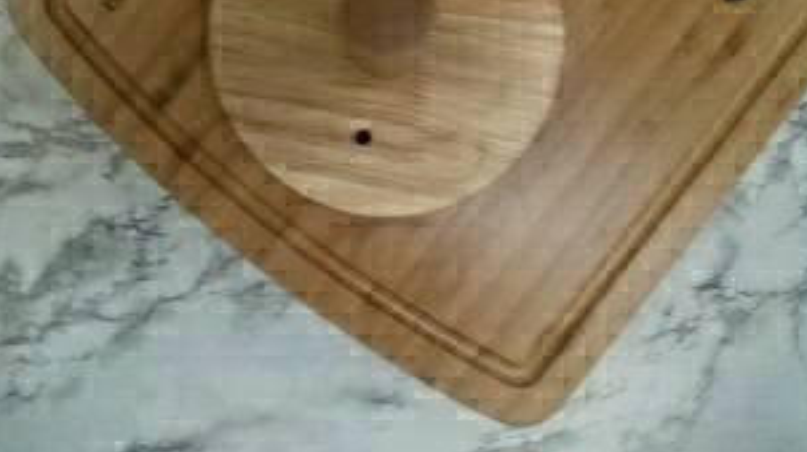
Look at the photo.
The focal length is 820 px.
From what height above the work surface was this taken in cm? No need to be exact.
around 37 cm
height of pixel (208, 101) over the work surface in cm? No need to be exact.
around 2 cm
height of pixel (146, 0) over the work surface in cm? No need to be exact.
around 2 cm
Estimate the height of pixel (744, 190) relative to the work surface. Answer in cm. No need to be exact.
around 0 cm
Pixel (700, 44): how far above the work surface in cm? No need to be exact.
around 2 cm
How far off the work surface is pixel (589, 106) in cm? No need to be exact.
around 2 cm
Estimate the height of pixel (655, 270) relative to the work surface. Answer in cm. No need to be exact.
around 2 cm
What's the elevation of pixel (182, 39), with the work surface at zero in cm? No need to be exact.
around 2 cm
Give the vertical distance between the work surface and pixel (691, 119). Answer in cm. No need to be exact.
around 2 cm
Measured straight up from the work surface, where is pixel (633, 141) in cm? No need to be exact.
around 2 cm
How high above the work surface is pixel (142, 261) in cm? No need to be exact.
around 0 cm
